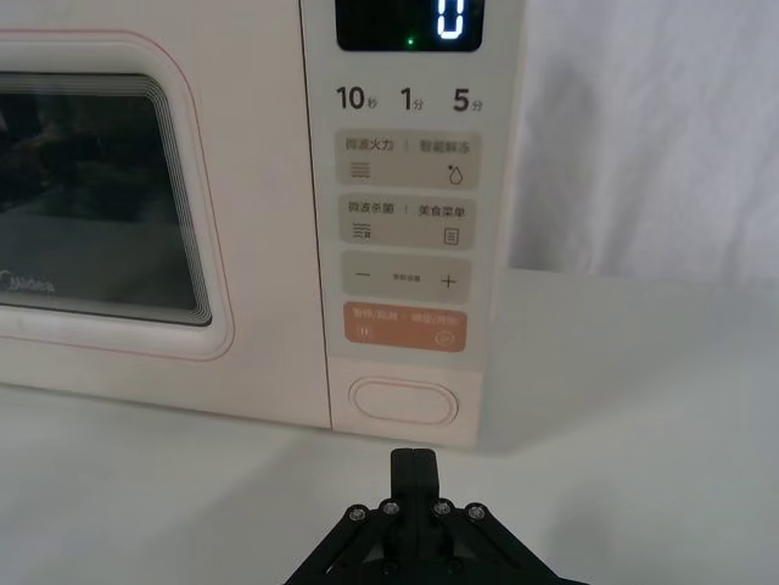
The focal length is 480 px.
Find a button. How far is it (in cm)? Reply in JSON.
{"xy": [402, 404], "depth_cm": 25.2}
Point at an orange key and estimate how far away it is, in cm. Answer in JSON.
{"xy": [404, 327], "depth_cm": 22.9}
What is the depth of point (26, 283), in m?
0.269
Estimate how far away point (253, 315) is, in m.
0.243
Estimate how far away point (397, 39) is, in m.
0.171
